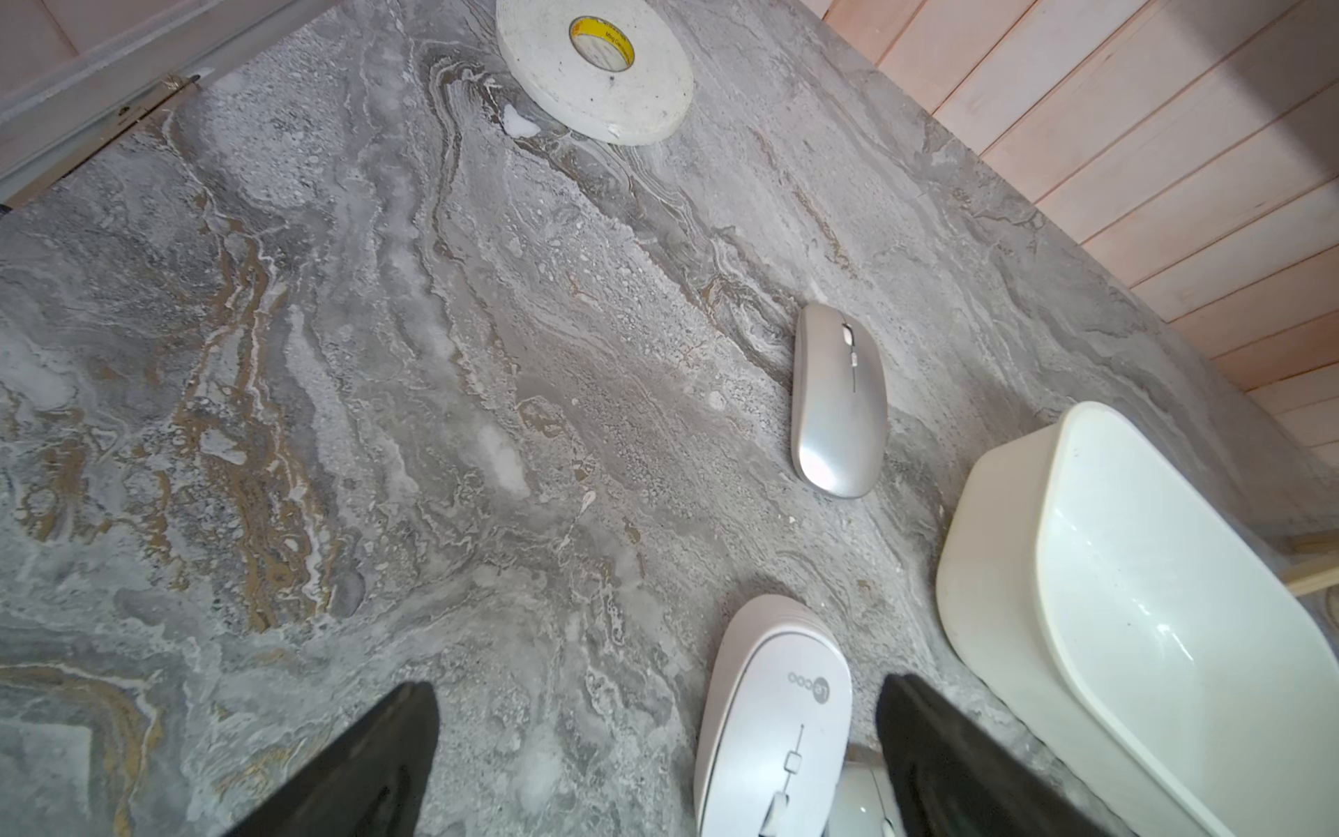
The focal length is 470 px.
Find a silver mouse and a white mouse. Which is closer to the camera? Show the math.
Silver mouse: pixel (839, 399), depth ≈ 24.7 cm
White mouse: pixel (774, 736), depth ≈ 17.7 cm
Compare the depths: 17.7 < 24.7
Closer: white mouse
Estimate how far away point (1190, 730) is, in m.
0.299
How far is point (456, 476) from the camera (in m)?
0.191
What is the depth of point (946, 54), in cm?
41.4
